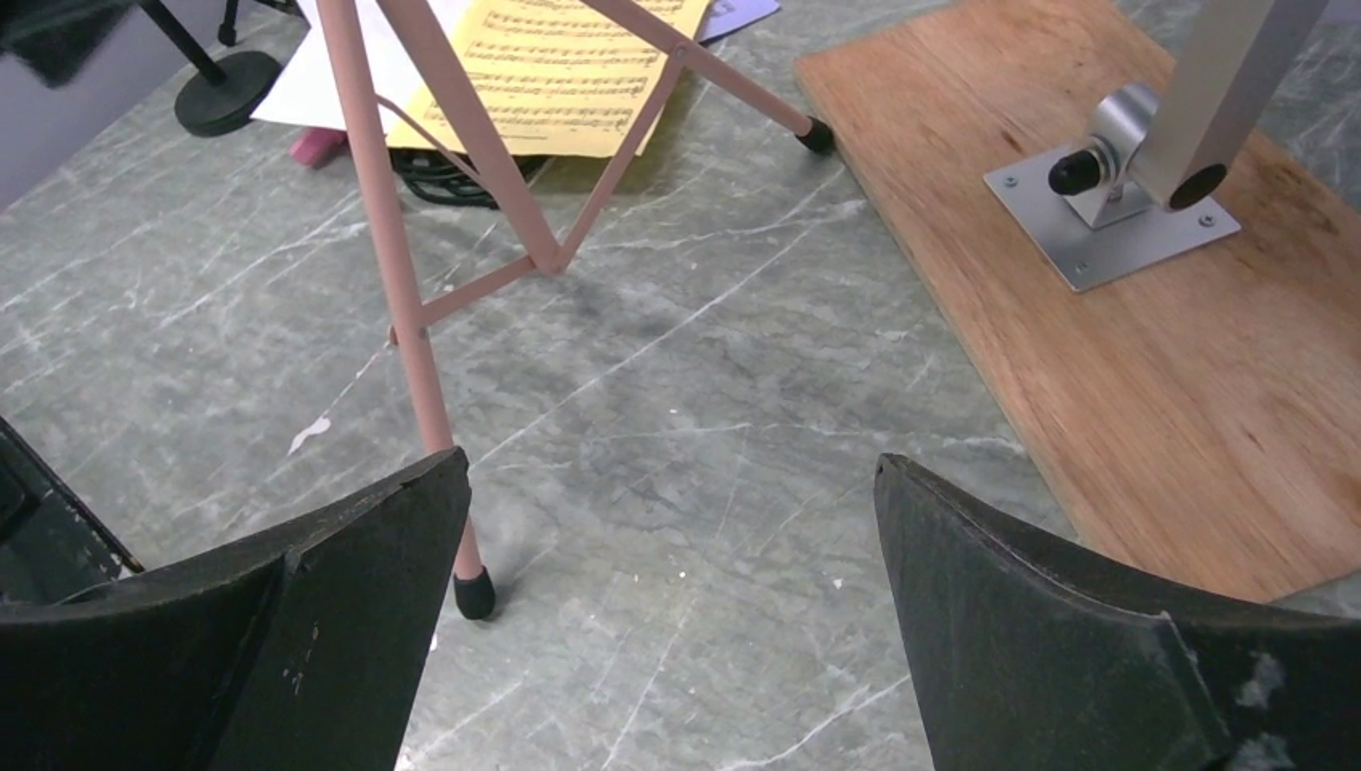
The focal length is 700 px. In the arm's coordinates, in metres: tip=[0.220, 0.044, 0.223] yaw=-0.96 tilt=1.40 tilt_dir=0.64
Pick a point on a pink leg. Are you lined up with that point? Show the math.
Pink leg: pixel (413, 365)
Where the gripper would land if lowered vertically: (775, 647)
Error right in the image ≈ -0.142 m
Error up in the image ≈ 0.103 m
Image right, in the arm's axes = (cos(yaw), sin(yaw)) = (cos(-0.96), sin(-0.96)) = (0.574, -0.819)
Image up, in the arm's axes = (-sin(yaw), cos(yaw)) = (0.819, 0.574)
Move = error right × image right + error up × image up = -0.142 × (0.574, -0.819) + 0.103 × (0.819, 0.574) = (0.003, 0.175) m
New position = tip + move = (0.220, 0.044) + (0.003, 0.175) = (0.223, 0.219) m
Length of the move = √(0.003² + 0.175²) = 0.175 m
Lined up (within 0.02 m)? 0.175 ≥ 0.02, so no
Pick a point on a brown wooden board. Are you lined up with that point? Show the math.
Brown wooden board: pixel (1174, 378)
Where the gripper would land if lowered vertically: (775, 647)
Error right in the image ≈ 0.209 m
Error up in the image ≈ 0.120 m
Image right, in the arm's axes = (cos(yaw), sin(yaw)) = (cos(-0.96), sin(-0.96)) = (0.574, -0.819)
Image up, in the arm's axes = (-sin(yaw), cos(yaw)) = (0.819, 0.574)
Move = error right × image right + error up × image up = 0.209 × (0.574, -0.819) + 0.120 × (0.819, 0.574) = (0.218, -0.102) m
New position = tip + move = (0.220, 0.044) + (0.218, -0.102) = (0.438, -0.058) m
Length of the move = √(0.218² + (-0.102)²) = 0.241 m
Lined up (within 0.02 m)? 0.241 ≥ 0.02, so no
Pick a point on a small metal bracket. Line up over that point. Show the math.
Small metal bracket: pixel (1098, 256)
Where the gripper would land if lowered vertically: (775, 647)
Error right in the image ≈ 0.194 m
Error up in the image ≈ 0.199 m
Image right, in the arm's axes = (cos(yaw), sin(yaw)) = (cos(-0.96), sin(-0.96)) = (0.574, -0.819)
Image up, in the arm's axes = (-sin(yaw), cos(yaw)) = (0.819, 0.574)
Move = error right × image right + error up × image up = 0.194 × (0.574, -0.819) + 0.199 × (0.819, 0.574) = (0.274, -0.045) m
New position = tip + move = (0.220, 0.044) + (0.274, -0.045) = (0.494, -0.001) m
Length of the move = √(0.274² + (-0.045)²) = 0.278 m
Lined up before the move (within 0.02 m)? 0.278 ≥ 0.02, so no
